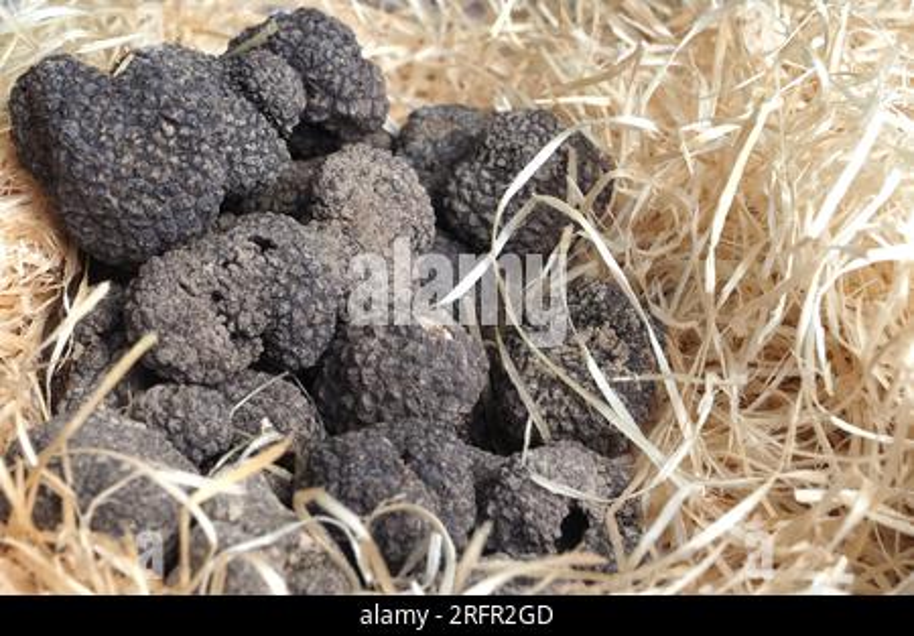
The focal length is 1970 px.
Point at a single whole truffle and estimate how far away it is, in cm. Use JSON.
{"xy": [141, 147], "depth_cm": 42.6}
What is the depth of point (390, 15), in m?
0.566
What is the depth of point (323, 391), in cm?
43.1
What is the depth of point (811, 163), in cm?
44.5
